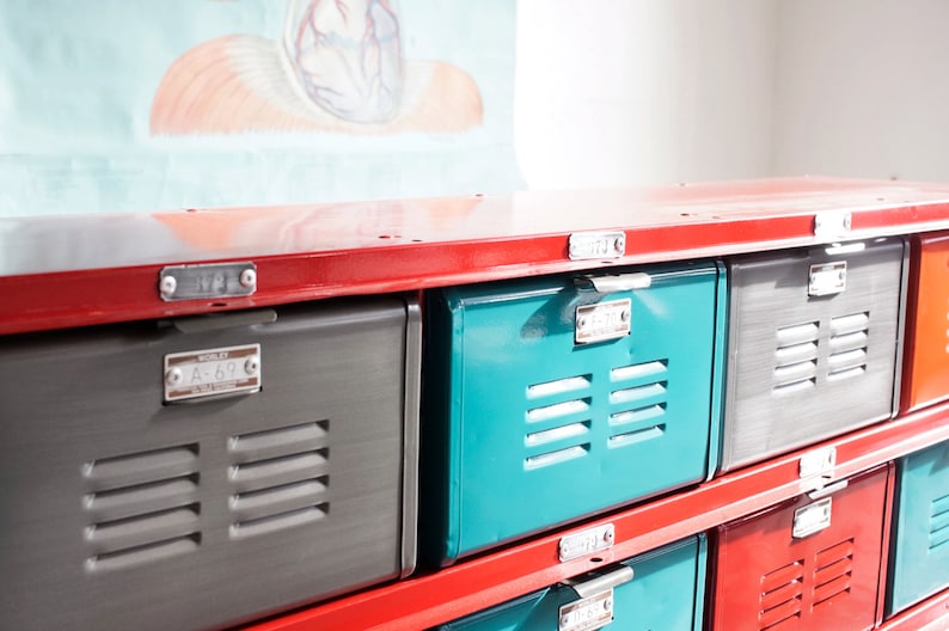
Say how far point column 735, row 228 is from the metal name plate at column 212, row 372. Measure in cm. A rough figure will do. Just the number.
50
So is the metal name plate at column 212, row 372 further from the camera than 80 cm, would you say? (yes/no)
yes
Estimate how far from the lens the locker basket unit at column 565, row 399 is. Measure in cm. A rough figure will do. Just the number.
118
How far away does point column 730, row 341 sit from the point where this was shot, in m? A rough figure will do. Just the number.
1.31
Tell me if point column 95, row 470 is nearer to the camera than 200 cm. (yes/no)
yes
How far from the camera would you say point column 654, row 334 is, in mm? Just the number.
1238
